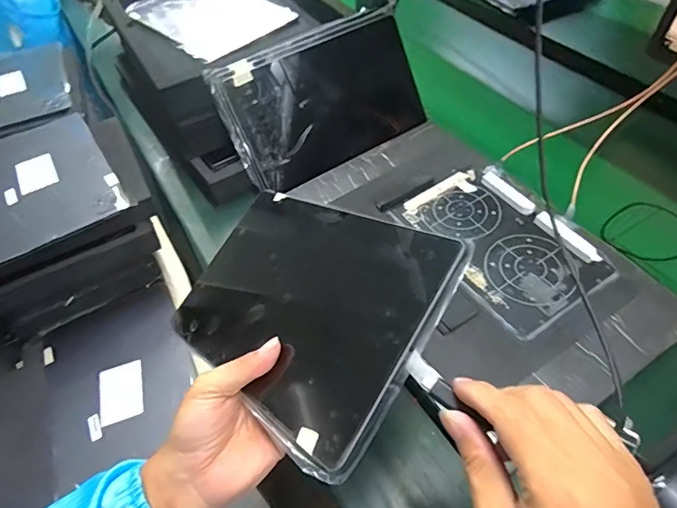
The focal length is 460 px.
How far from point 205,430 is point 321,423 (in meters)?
0.09

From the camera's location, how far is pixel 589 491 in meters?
0.20

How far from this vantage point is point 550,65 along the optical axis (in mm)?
816

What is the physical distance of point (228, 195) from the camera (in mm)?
601

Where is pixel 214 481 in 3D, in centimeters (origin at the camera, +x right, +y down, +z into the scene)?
(-8.8, 16.1, 32.6)

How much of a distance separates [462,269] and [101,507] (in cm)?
30.5

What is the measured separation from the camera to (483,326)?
441mm

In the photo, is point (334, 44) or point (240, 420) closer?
point (240, 420)

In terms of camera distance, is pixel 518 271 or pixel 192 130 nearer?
pixel 518 271

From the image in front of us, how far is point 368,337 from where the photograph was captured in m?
0.31

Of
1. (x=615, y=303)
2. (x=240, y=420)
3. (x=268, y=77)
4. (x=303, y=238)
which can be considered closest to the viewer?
(x=240, y=420)

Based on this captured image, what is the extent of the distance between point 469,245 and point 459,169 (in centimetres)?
29.0

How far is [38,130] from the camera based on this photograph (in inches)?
25.58

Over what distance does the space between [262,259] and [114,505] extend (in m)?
0.22

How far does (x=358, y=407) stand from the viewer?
11.30 inches

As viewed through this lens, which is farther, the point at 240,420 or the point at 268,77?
the point at 268,77

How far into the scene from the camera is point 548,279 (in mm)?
463

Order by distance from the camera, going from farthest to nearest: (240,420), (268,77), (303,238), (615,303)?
(268,77)
(615,303)
(303,238)
(240,420)

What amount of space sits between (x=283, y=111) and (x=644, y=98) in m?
0.40

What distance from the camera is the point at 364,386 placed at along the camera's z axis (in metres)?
0.29

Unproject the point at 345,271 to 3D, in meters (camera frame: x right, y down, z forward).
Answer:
(0.005, 0.014, 0.351)

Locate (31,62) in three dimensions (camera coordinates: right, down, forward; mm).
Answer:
(-514, -321, 771)
